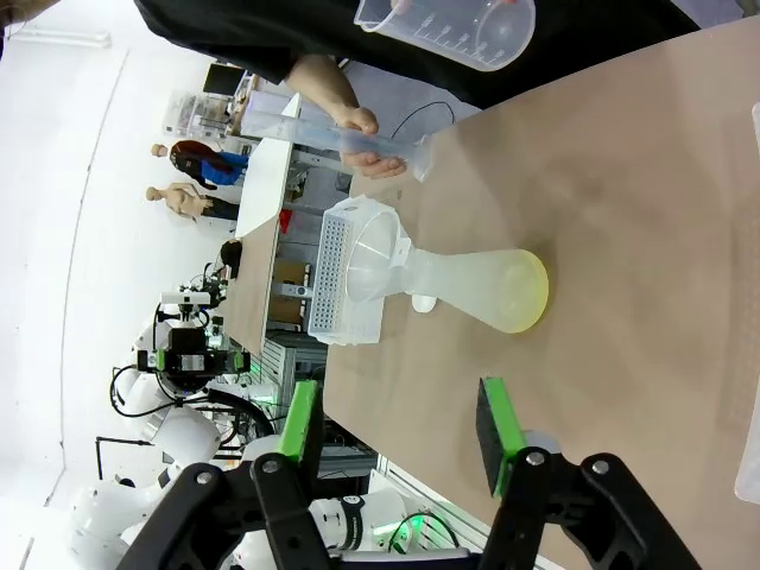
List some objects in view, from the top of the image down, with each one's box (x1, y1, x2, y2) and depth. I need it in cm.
mannequin: [151, 140, 248, 190]; 352.4 cm
mannequin: [146, 183, 239, 221]; 366.0 cm
white plastic basket: [308, 196, 392, 346]; 98.9 cm

